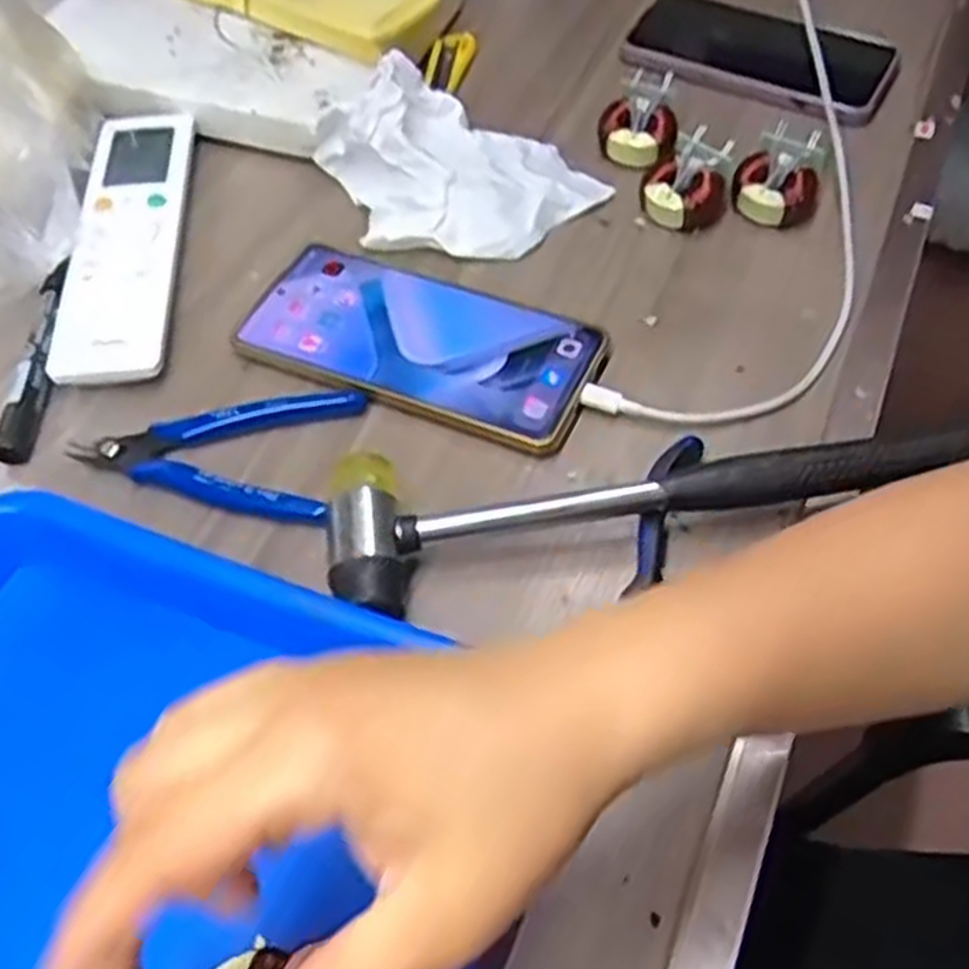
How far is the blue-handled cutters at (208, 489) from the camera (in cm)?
42.6
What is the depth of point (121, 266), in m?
0.481
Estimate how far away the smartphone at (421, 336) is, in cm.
45.6
